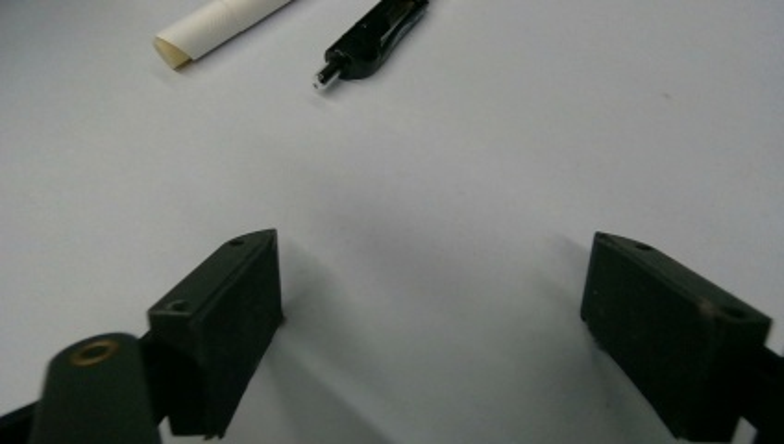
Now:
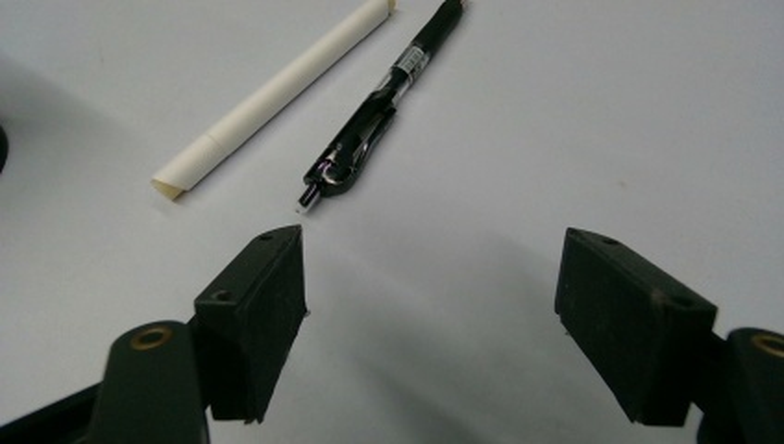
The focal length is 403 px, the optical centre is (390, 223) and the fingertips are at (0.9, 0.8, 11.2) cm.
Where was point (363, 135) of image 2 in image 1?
[392, 21]
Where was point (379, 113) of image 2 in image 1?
[412, 2]
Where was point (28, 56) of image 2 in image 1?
out of view
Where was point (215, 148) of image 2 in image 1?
[229, 18]
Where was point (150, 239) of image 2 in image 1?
[148, 106]
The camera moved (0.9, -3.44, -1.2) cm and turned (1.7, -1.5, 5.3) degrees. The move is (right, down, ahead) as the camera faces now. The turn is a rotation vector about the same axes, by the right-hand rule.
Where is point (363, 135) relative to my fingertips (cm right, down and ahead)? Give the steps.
Match in image 1: (392, 21)
Lens distortion: small
Without the rotation = (392, 21) rotated by (-1.7, 1.5, -5.3) degrees = (385, 36)
Disparity in y = 36 - 135 = -99 px
Pixels from centre = 36 - 223 = -187 px
Depth = (focal length * move down - pixels from centre * move ahead) / disparity = (403 * (-3.44) - (-187) * (-1.2)) / (-99) = (-1386.32 - 224.4) / (-99) = -1610.72 / (-99) = 16.3 cm
Right of the camera = (x - centre x) * depth / focal length = (363 - 390) * 16.3 / 403 = -1.1 cm
Down from the camera = (y - centre y) * depth / focal length = (135 - 223) * 16.3 / 403 = -3.6 cm
Offset = (right, down, depth) - fingertips = (-1.1, -3.6, 16.3) - (0.9, 0.8, 11.2) = (-2.0, -4.4, 5.1) cm
Would closing now pinch that exact spot? no
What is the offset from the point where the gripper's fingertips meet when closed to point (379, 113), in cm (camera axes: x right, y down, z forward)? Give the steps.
Match in image 1: (412, 2)
Lens distortion: small
Without the rotation = (412, 2) rotated by (-1.7, 1.5, -5.3) degrees = (402, 16)
Disparity in y = 16 - 113 = -97 px
Pixels from centre = 16 - 223 = -207 px
Depth = (focal length * move down - pixels from centre * move ahead) / disparity = (403 * (-3.44) - (-207) * (-1.2)) / (-97) = (-1386.32 - 248.4) / (-97) = -1634.72 / (-97) = 16.9 cm
Right of the camera = (x - centre x) * depth / focal length = (379 - 390) * 16.9 / 403 = -0.5 cm
Down from the camera = (y - centre y) * depth / focal length = (113 - 223) * 16.9 / 403 = -4.6 cm
Offset = (right, down, depth) - fingertips = (-0.5, -4.6, 16.9) - (0.9, 0.8, 11.2) = (-1.4, -5.4, 5.7) cm
Would closing now pinch that exact spot? no
